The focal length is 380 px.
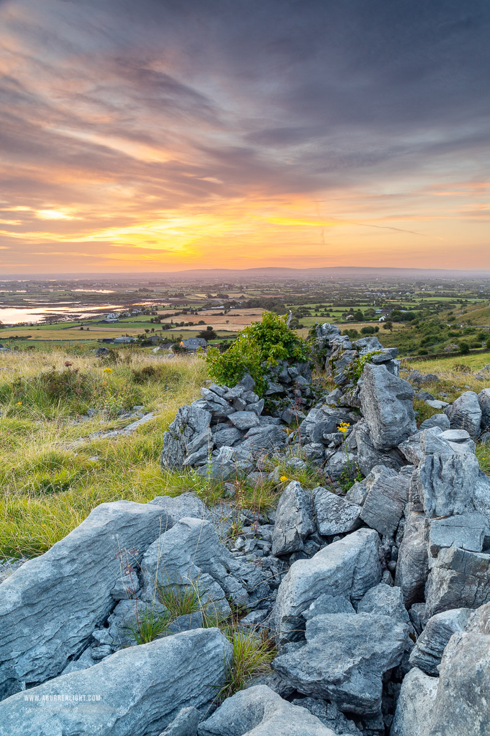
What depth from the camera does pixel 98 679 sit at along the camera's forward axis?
2484 millimetres

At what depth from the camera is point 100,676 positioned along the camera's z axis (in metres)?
2.51

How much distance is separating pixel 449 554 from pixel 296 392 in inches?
245

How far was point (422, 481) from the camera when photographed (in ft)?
13.2

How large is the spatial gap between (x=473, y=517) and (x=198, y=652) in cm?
284

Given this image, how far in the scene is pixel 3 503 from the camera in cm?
576

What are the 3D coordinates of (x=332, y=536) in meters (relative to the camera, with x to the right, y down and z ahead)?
(1.12, 2.15, 4.84)

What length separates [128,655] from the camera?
8.87ft

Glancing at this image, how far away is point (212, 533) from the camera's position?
441 cm

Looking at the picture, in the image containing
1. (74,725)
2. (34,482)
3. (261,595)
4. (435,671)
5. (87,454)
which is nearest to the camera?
(74,725)

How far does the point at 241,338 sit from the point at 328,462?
4776 millimetres

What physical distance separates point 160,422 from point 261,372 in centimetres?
298

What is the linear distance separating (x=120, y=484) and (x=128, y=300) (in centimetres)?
7642

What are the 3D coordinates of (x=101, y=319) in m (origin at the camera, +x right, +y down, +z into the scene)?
(-19.42, -6.53, 51.53)

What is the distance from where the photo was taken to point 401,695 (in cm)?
274

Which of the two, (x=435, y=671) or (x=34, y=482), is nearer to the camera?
(x=435, y=671)

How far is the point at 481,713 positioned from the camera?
187 cm

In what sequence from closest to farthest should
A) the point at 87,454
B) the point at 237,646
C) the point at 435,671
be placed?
the point at 435,671, the point at 237,646, the point at 87,454

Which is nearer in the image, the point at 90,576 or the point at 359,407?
the point at 90,576

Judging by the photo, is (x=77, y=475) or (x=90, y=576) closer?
(x=90, y=576)

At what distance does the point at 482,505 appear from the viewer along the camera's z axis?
4.04 meters

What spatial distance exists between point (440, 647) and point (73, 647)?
303cm

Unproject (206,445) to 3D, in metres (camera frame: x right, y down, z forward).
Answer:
(-0.74, 1.49, 7.29)
